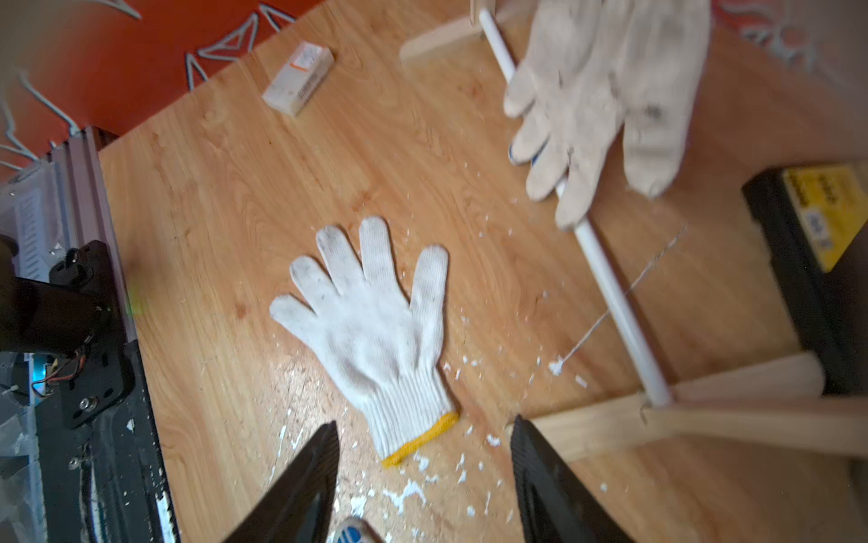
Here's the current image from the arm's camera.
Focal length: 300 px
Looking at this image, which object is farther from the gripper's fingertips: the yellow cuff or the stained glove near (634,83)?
the stained glove

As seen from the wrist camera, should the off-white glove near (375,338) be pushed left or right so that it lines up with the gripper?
right

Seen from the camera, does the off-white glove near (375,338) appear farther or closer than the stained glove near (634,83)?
farther

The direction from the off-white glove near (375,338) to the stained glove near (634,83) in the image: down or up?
up

